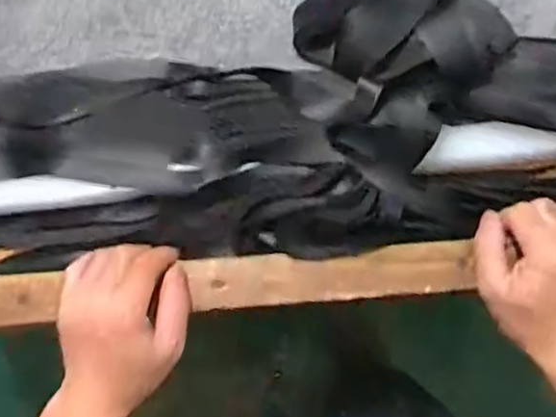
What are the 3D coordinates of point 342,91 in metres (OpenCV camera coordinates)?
(0.052, -0.095, 0.532)

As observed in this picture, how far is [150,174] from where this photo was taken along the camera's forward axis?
0.542m

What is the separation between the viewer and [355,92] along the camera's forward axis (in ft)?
1.724

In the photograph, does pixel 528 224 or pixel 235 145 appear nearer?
pixel 528 224

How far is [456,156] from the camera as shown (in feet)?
1.861

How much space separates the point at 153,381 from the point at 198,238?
0.120 meters

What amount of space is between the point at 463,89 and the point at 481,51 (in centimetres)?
3.2

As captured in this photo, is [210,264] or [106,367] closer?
[106,367]

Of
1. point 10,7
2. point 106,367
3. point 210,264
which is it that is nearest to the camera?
point 106,367

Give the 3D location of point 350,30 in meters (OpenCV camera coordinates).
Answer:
(0.060, -0.148, 0.545)

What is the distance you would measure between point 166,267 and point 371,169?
17.5 centimetres

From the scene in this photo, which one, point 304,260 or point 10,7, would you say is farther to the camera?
point 10,7

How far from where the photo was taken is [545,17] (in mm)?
567

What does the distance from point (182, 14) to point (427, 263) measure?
0.995 ft

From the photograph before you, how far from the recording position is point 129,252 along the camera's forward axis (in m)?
0.509

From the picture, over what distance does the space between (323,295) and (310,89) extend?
166 millimetres

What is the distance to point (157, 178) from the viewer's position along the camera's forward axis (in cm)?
54.3

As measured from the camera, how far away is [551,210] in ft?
1.659

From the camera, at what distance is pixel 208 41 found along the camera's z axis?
1.898ft

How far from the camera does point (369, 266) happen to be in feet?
1.725

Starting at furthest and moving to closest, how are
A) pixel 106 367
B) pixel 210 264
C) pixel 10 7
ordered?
pixel 10 7 → pixel 210 264 → pixel 106 367

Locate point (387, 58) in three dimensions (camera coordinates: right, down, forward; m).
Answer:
(0.087, -0.120, 0.526)

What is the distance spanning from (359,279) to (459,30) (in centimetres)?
21.2
